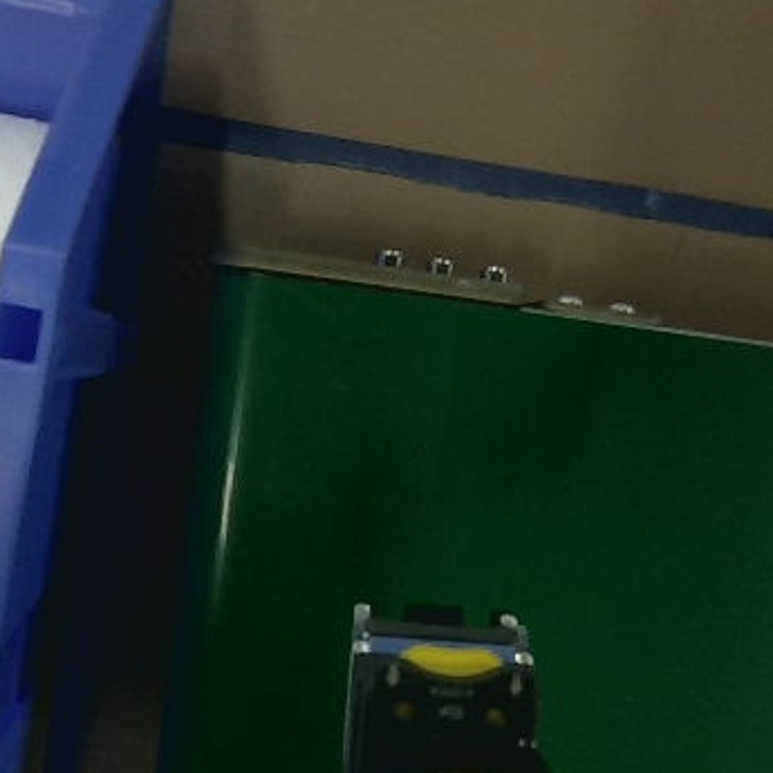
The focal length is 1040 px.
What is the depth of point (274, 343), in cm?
26.3
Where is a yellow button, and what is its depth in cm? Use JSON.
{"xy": [440, 659], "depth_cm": 17.1}
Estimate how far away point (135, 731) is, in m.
0.34
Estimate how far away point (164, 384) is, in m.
0.33
